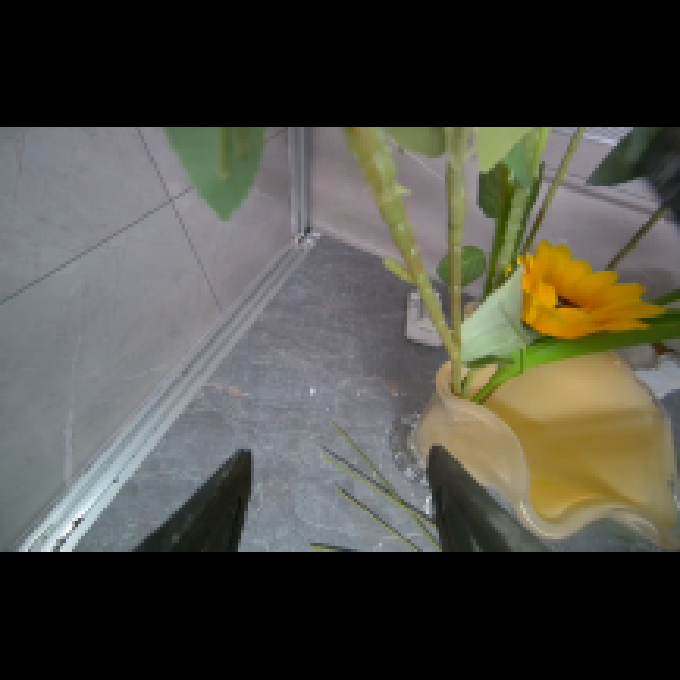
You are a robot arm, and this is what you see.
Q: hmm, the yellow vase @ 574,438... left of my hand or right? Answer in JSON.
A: {"result": "right"}
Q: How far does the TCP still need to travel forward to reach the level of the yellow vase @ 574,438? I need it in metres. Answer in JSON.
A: {"result_m": 0.060}
